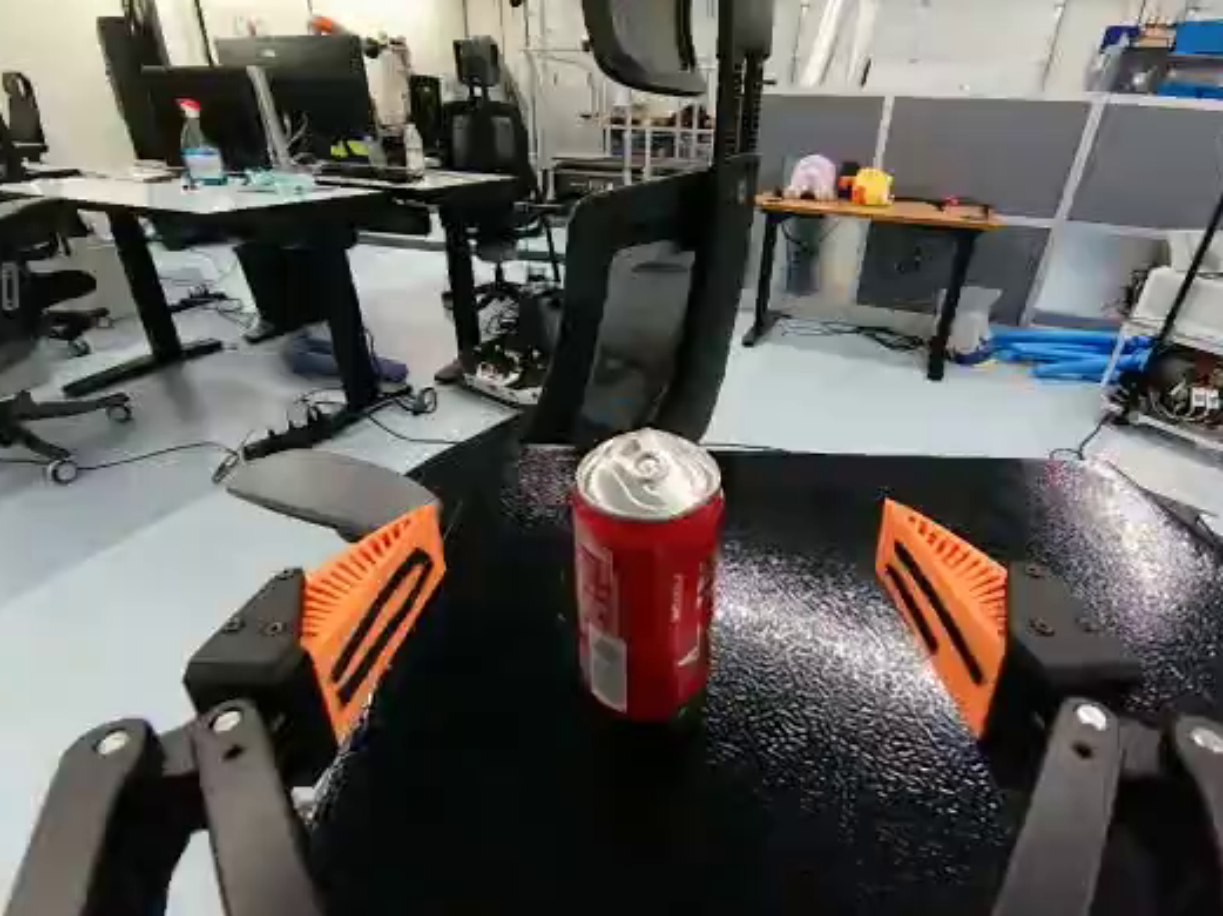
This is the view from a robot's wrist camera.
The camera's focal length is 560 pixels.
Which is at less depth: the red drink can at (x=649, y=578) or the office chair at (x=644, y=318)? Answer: the red drink can
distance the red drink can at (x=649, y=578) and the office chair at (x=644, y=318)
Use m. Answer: about 0.359 m
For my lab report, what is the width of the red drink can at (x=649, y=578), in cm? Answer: about 5.1 cm
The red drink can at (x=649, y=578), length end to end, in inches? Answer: about 4.7 in
